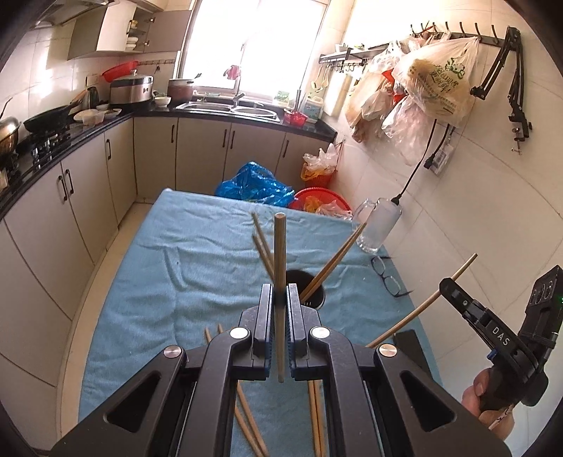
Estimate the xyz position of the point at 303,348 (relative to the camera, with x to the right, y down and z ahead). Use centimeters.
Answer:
(0.9, 4.4, 7.5)

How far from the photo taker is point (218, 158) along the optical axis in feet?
4.596

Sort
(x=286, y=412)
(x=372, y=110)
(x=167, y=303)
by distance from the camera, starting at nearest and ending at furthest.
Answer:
1. (x=286, y=412)
2. (x=167, y=303)
3. (x=372, y=110)

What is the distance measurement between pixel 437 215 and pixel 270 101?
168.9 cm

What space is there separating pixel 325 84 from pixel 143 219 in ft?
5.942

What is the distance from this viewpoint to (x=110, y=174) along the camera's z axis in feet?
3.300

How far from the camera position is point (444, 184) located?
0.542 metres

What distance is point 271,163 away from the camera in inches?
58.01

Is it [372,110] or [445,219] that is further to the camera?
[372,110]

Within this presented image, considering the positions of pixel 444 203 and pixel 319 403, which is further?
pixel 444 203

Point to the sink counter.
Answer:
(246, 113)

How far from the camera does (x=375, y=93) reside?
0.774 m

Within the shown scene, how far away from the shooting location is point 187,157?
136.4 cm

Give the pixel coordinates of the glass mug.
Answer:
(378, 225)

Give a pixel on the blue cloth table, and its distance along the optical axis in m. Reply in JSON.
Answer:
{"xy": [169, 267], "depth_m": 0.390}

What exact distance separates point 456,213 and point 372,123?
2.050 ft

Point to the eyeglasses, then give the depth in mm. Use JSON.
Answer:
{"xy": [387, 278], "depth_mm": 537}

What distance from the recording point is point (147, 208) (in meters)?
1.513

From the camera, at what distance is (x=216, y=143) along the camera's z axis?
132.7 centimetres

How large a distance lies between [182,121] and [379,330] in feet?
4.950

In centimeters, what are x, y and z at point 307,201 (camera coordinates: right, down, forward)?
(13.7, -15.9, 104.9)
